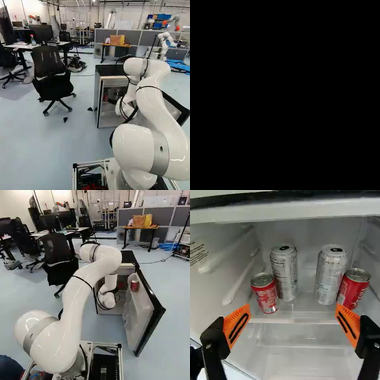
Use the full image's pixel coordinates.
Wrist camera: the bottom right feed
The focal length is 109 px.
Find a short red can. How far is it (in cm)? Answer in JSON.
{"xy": [264, 293], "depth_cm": 25.4}
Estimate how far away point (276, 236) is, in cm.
41.1
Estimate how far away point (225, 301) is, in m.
0.239
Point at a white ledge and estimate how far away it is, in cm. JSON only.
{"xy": [302, 207], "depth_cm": 12.9}
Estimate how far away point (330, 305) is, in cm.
31.5
